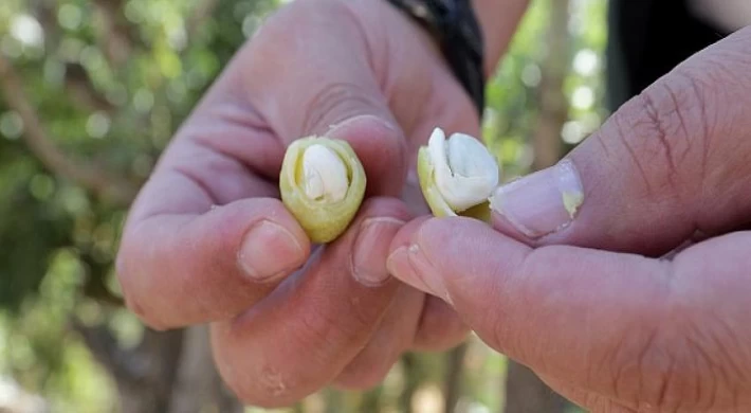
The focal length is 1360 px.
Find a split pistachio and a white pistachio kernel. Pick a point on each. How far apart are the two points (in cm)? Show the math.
Split pistachio: pixel (322, 185), depth ≈ 23.7 cm
White pistachio kernel: pixel (462, 169), depth ≈ 23.4 cm
Difference in the image plane ≈ 2.4 cm
Depth difference = 23.7 - 23.4 = 0.3 cm
Total distance = sqrt(difference in the image plane^2 + depth difference^2) = sqrt(2.4^2 + 0.3^2) = 2.4 cm
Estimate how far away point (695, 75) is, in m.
0.20
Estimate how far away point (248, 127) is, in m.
0.30
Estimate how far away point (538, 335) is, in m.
0.20
